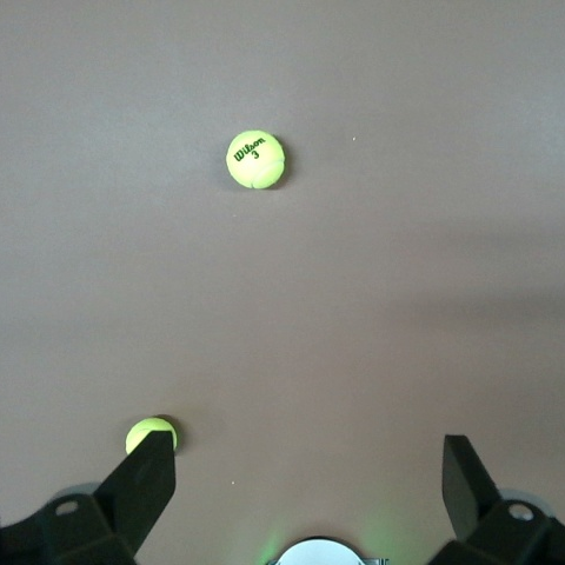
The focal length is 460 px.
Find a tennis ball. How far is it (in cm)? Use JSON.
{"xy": [254, 153], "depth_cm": 52.4}
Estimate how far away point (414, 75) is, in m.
0.556
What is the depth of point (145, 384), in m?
0.657
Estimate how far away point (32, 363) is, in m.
0.654
